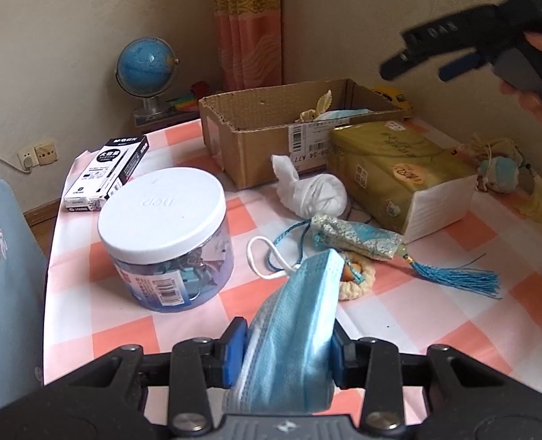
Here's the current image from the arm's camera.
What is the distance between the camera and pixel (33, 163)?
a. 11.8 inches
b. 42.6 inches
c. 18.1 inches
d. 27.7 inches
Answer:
b
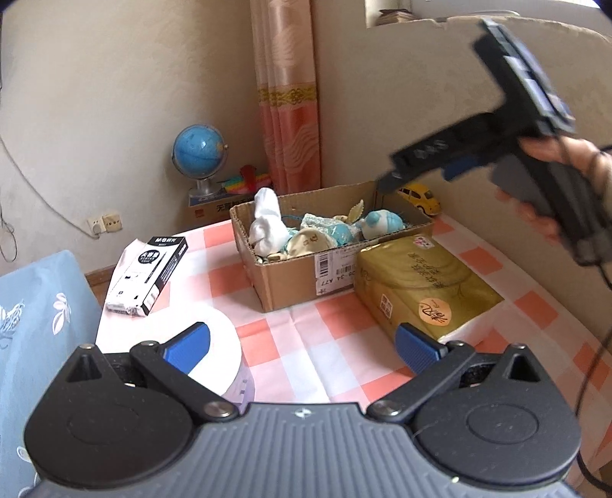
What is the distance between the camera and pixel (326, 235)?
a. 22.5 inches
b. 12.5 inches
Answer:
b
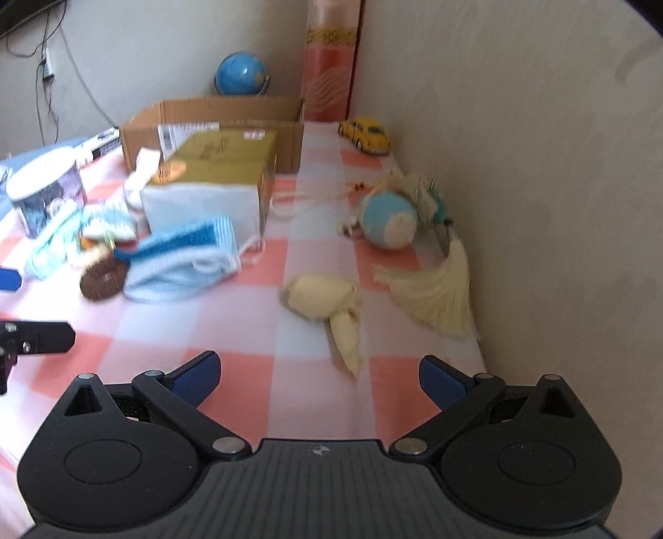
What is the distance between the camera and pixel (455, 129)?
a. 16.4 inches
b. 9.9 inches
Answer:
b
